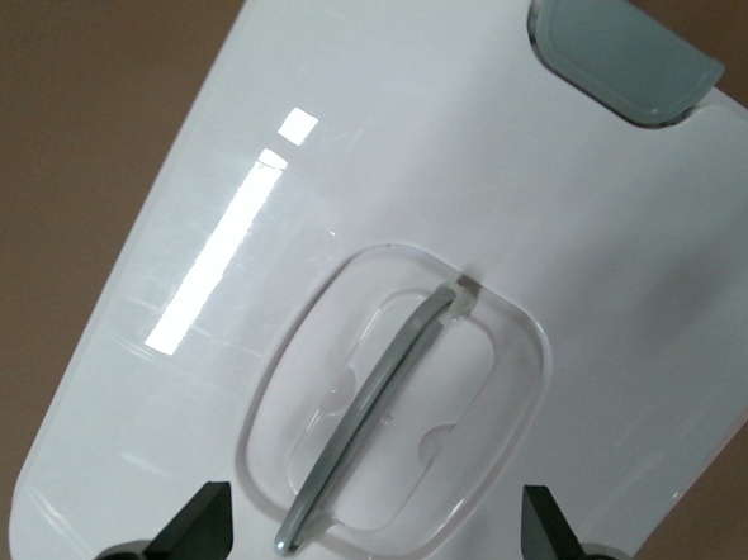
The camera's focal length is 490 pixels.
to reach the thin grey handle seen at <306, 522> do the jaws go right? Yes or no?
no
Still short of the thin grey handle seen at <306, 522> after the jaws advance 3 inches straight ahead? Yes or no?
no
